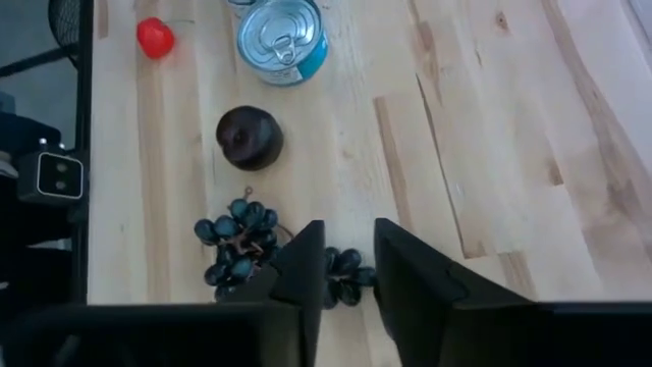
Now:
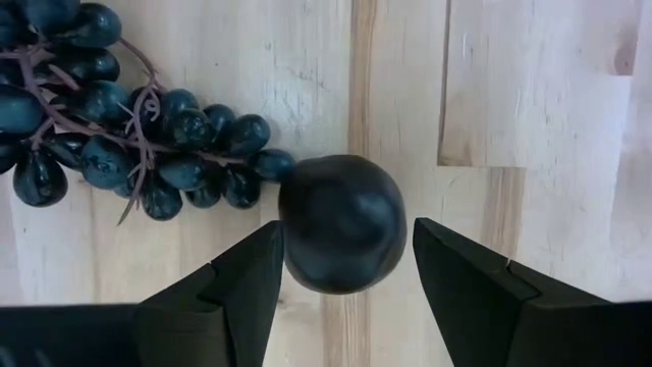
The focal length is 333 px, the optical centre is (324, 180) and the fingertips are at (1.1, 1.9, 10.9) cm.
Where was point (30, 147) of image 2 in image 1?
[245, 282]
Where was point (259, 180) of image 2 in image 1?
[359, 286]
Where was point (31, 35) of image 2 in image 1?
[240, 229]
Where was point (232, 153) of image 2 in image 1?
[342, 272]
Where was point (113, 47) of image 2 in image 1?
[274, 228]
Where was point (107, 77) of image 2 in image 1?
[272, 243]
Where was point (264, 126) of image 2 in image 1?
[358, 254]
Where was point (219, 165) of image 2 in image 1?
[335, 281]
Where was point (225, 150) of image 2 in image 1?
[337, 271]
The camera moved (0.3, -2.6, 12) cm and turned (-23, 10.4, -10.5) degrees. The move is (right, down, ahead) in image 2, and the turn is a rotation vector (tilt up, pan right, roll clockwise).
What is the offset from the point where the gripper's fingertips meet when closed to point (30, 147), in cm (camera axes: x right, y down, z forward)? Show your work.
In image 1: (245, 282)
Lens distortion: small
Corrected for the turn = (245, 282) rotated by (23, -10.4, 10.5) degrees = (175, 125)
Shift in x = 175 - 30 = 145 px
Pixels from centre = 175 - 324 = -149 px
Depth = (focal length × move right - pixels from centre × move ahead) / shift = (333 × 0.3 - (-149) × 12) / 145 = (99.9 - (-1788)) / 145 = 1887.9 / 145 = 13.0 cm
Right of the camera ≈ -11.7 cm
Down from the camera ≈ -1.3 cm
From the fingertips = (right, down, depth) - fingertips = (-11.7, -1.3, 13.0) - (1.1, 1.9, 10.9) = (-12.8, -3.2, 2.1) cm
Would closing now pinch that exact spot? no
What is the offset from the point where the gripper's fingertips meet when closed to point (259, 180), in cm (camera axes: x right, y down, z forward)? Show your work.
In image 1: (359, 286)
Lens distortion: small
Corrected for the turn = (359, 286) rotated by (23, -10.4, 10.5) degrees = (291, 148)
Shift in x = 291 - 259 = 32 px
Pixels from centre = 291 - 324 = -33 px
Depth = (focal length × move right - pixels from centre × move ahead) / shift = (333 × 0.3 - (-33) × 12) / 32 = (99.9 - (-396)) / 32 = 495.9 / 32 = 15.5 cm
Right of the camera = (x - centre x) × depth / focal length = (259 - 324) × 15.5 / 333 = -3.0 cm
Down from the camera = (y - centre y) × depth / focal length = (180 - 180) × 15.5 / 333 = 0.0 cm
From the fingertips = (right, down, depth) - fingertips = (-3.0, 0.0, 15.5) - (1.1, 1.9, 10.9) = (-4.1, -1.9, 4.6) cm
Would closing now pinch that exact spot? no
